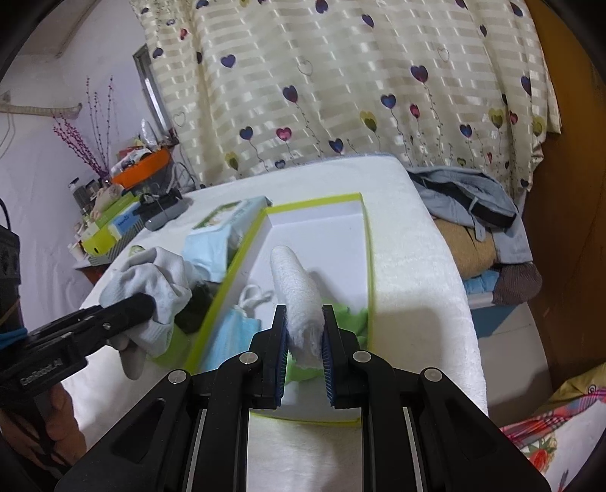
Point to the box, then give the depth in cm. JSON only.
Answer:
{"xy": [322, 235], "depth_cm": 31.5}

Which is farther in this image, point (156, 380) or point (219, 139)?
point (219, 139)

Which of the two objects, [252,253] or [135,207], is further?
[135,207]

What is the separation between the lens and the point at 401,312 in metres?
0.193

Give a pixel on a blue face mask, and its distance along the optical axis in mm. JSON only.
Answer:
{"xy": [231, 333], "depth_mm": 191}

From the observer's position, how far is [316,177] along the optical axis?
1.587ft

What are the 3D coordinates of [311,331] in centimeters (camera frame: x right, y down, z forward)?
(0.4, 3.5, 10.0)

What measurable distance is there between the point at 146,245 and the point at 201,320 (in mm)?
402

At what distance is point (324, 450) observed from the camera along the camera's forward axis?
0.396 feet

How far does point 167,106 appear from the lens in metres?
0.564

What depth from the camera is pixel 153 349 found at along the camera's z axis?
0.424 ft

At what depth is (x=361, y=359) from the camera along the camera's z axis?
77 mm

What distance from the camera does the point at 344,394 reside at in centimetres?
6.5

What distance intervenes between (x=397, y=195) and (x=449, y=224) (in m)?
0.267

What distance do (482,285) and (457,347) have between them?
1.661 ft

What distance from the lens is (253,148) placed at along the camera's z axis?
71.0 cm

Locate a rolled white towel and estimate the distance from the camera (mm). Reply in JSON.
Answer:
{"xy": [295, 291], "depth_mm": 121}

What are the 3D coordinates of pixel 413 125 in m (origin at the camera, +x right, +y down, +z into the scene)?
(0.356, -0.408, 0.599)

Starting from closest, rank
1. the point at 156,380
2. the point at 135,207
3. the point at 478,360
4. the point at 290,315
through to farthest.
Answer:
the point at 290,315
the point at 478,360
the point at 156,380
the point at 135,207

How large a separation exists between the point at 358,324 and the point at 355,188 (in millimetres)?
282
